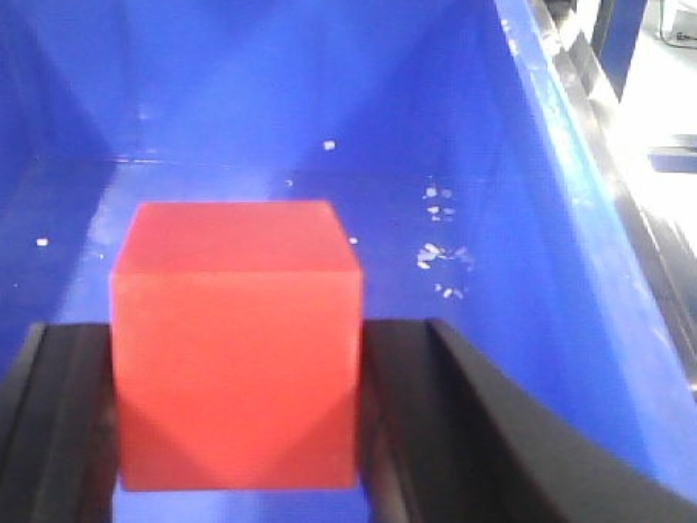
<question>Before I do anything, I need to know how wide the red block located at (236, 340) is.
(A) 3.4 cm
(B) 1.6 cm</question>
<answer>A</answer>
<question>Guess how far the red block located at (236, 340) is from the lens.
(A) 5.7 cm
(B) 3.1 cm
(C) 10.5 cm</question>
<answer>C</answer>
